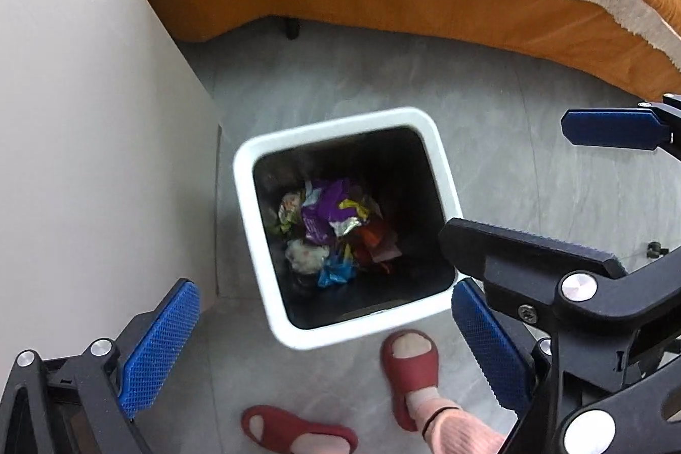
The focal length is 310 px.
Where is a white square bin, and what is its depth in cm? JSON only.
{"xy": [395, 149], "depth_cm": 38.5}
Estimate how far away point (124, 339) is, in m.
0.068
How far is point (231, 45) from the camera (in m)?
0.628
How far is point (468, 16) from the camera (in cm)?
43.6
